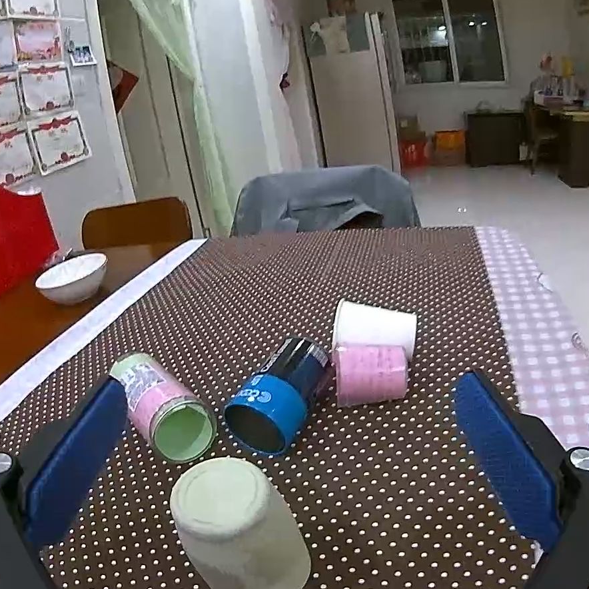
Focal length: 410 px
the blue can @ [268, 409] width	6.0 centimetres.
farther target (the blue can @ [268, 409], the white cup @ [238, 532])	The blue can.
the pink cup @ [372, 373] range from camera	36.2 centimetres.
